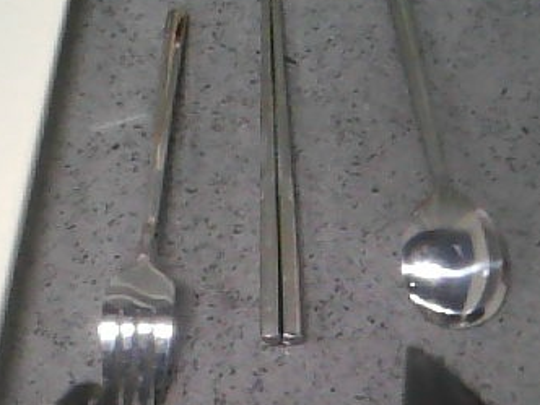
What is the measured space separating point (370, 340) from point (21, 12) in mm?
212

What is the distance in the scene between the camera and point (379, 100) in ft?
1.08

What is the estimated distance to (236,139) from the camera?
31.9 cm

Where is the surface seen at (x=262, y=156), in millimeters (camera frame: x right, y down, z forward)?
(-3, -18, 311)

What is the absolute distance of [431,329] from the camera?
272 mm

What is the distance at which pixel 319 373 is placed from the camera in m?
0.26

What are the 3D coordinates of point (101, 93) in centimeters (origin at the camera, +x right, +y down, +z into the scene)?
(-7.0, -4.5, 33.2)

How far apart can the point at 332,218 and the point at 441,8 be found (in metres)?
0.12

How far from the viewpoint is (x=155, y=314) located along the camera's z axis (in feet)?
0.87

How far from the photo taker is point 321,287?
11.08 inches

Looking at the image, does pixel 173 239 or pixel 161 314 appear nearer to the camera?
pixel 161 314

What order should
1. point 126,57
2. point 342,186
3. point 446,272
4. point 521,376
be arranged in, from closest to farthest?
point 521,376 → point 446,272 → point 342,186 → point 126,57

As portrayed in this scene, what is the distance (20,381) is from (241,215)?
0.318 ft

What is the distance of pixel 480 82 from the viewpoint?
0.34 metres

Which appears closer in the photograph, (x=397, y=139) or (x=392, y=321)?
(x=392, y=321)

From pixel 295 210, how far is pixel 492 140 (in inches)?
3.30

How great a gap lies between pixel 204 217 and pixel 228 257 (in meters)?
0.02

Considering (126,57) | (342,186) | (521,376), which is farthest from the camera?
(126,57)

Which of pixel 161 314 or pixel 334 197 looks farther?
pixel 334 197

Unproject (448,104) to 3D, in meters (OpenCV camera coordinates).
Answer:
(0.072, -0.039, 0.328)

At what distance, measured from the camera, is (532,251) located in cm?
28.9

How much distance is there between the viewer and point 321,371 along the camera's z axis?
0.865 ft

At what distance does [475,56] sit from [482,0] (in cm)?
3.4
